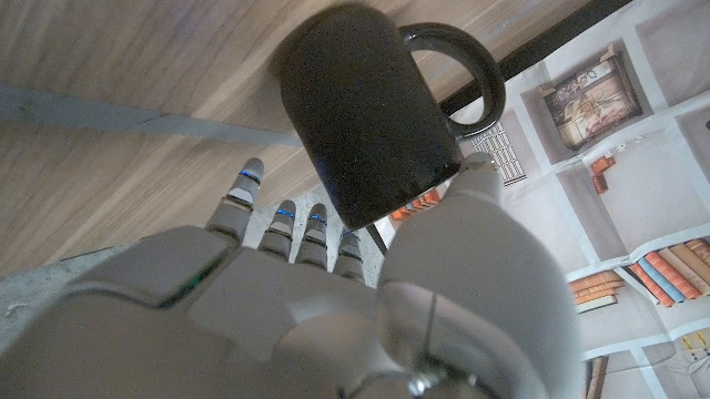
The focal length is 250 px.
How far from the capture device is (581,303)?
503 mm

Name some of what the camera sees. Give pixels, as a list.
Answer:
- cup (366,122)

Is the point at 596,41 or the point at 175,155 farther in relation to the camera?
the point at 596,41

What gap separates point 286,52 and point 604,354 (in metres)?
0.761

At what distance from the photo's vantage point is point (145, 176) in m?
0.189

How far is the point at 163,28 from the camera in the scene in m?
0.100

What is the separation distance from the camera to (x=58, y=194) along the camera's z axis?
15.6cm

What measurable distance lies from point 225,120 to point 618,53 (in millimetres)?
648

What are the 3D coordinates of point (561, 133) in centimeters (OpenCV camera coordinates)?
(40.0, -12.6, 46.4)

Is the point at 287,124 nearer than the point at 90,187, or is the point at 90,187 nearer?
the point at 90,187

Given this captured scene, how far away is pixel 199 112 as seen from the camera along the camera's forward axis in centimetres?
15.6

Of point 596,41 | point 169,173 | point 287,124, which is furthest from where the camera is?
point 596,41

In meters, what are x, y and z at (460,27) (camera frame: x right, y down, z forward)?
(0.114, -0.170, 0.253)

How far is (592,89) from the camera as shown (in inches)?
17.77

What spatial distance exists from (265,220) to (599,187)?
0.668 meters

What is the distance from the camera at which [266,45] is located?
5.35 inches

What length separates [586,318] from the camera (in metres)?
0.507

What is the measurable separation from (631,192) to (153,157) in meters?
0.723
